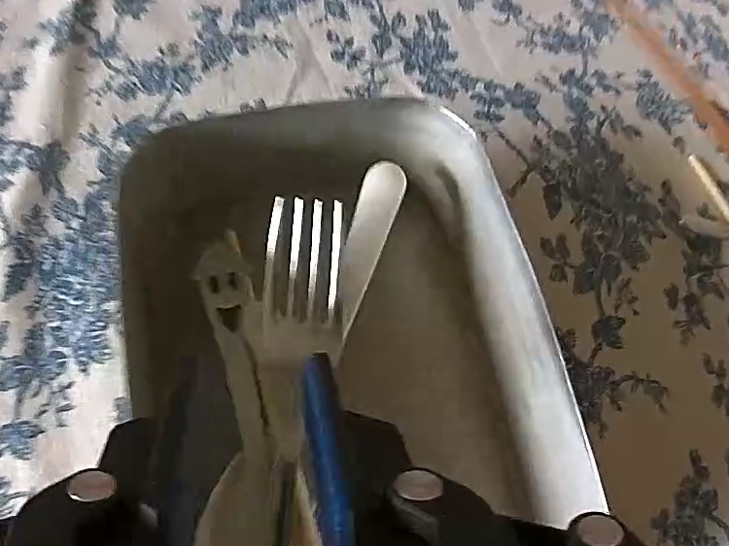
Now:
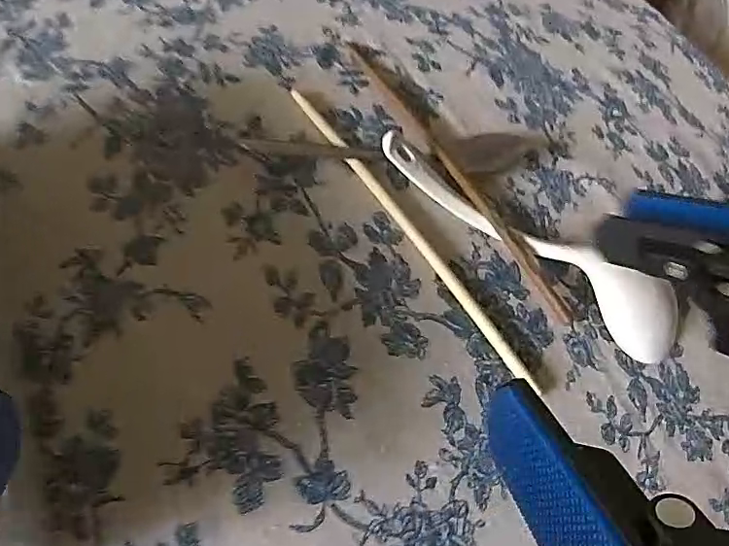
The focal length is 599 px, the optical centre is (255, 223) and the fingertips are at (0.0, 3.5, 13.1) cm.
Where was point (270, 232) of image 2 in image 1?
[701, 316]
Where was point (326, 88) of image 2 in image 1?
[708, 155]
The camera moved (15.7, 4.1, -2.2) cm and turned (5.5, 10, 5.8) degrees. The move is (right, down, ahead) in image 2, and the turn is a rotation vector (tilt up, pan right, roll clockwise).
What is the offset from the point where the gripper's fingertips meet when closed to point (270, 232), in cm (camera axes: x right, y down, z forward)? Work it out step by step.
Same point in image 1: (701, 316)
Lens distortion: too large to triangulate
Depth ~ 25.9 cm
Right of the camera = (x - centre x) * depth / focal length = (270 - 255) * 25.9 / 599 = 0.6 cm
Down from the camera = (y - centre y) * depth / focal length = (232 - 223) * 25.9 / 599 = 0.4 cm
From the fingertips = (right, down, depth) - fingertips = (0.6, 0.4, 25.9) - (0.0, 3.5, 13.1) = (0.6, -3.1, 12.8) cm
Is that point where the fingertips would close? no
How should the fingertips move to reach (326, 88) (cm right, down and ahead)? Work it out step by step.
Same point in image 1: (708, 155)
Lens distortion: too large to triangulate
Depth ~ 32.2 cm
Right of the camera ~ 3.9 cm
Down from the camera ~ -7.4 cm
From the fingertips = (right, down, depth) - fingertips = (3.9, -7.4, 32.2) - (0.0, 3.5, 13.1) = (3.9, -10.9, 19.1) cm
Is that point where the fingertips would close? no
